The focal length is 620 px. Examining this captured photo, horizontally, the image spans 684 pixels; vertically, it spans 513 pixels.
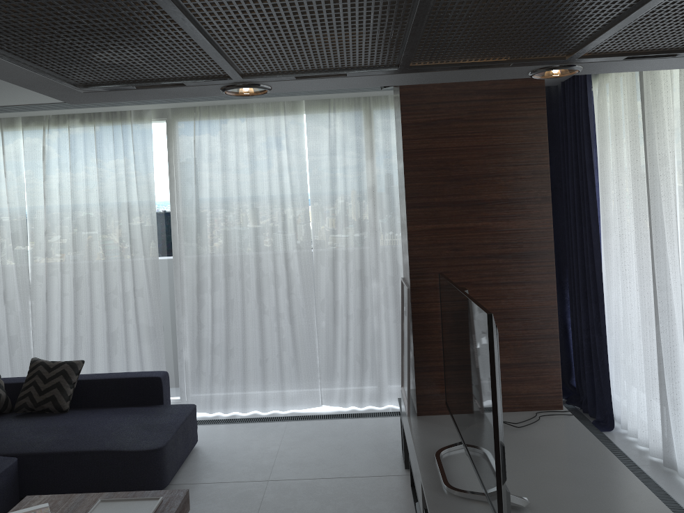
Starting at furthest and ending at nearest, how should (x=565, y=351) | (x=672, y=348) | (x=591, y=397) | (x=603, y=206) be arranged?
(x=565, y=351) → (x=591, y=397) → (x=603, y=206) → (x=672, y=348)

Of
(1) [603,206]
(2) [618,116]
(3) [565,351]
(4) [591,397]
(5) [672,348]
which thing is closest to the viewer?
(5) [672,348]

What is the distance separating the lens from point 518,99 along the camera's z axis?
10.8 ft

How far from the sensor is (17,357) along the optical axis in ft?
17.3

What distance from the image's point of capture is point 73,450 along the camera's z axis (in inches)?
149

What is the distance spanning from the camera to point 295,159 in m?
5.05

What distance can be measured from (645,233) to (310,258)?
8.19 ft

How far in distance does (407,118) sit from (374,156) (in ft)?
5.55

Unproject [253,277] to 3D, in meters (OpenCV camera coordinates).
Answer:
(-0.73, 0.17, 5.15)

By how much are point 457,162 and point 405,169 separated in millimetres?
288

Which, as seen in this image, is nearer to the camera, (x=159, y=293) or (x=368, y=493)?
(x=368, y=493)

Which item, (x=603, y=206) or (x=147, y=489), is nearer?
(x=147, y=489)

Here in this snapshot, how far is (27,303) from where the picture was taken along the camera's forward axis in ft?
17.2

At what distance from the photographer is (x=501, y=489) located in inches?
83.3

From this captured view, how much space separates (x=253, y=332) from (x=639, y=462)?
2.93m

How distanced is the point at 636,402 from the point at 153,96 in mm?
4316

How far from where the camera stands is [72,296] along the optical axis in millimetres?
5264

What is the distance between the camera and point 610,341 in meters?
4.43

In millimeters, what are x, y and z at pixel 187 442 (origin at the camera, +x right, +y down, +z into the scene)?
(-1047, 1258, 4304)

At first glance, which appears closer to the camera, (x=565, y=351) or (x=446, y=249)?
(x=446, y=249)

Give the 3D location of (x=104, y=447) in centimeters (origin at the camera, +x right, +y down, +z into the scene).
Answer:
(-143, 114, 381)

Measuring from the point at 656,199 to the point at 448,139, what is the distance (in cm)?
132

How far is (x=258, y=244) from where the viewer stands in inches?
199
